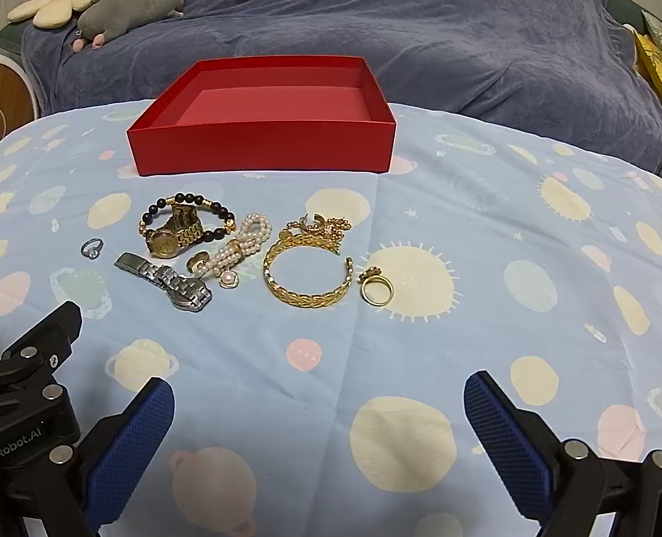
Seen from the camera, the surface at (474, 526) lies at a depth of 12.4 cm.
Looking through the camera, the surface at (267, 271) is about 22.2 cm away.
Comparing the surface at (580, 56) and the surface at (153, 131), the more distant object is the surface at (580, 56).
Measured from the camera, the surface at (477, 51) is 76.8 cm away.
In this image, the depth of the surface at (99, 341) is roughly 18.0 cm.
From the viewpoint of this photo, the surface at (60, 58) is 78.6 cm away.
